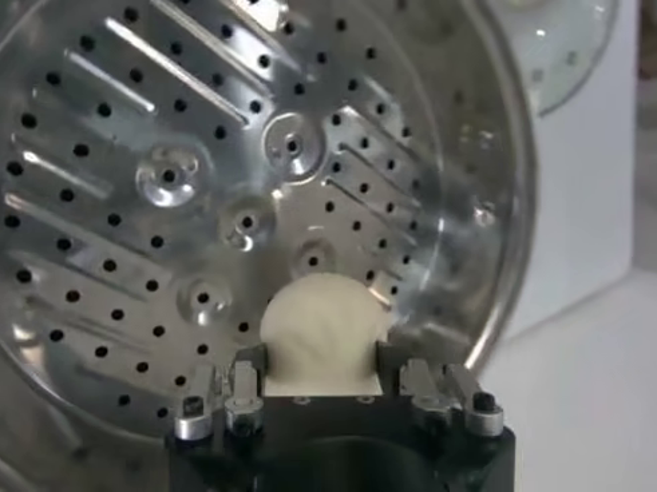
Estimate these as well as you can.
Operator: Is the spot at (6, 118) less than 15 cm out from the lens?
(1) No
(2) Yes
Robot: 1
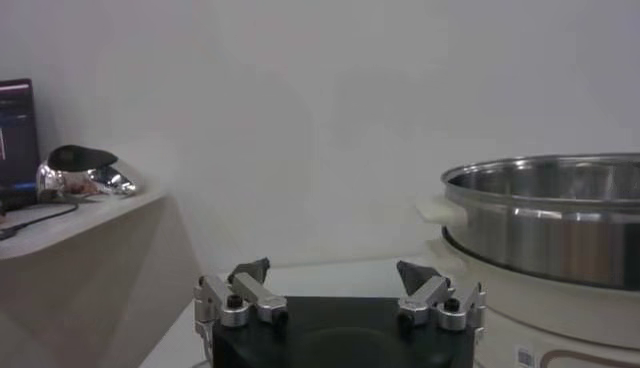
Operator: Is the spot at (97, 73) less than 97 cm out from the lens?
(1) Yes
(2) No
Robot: 1
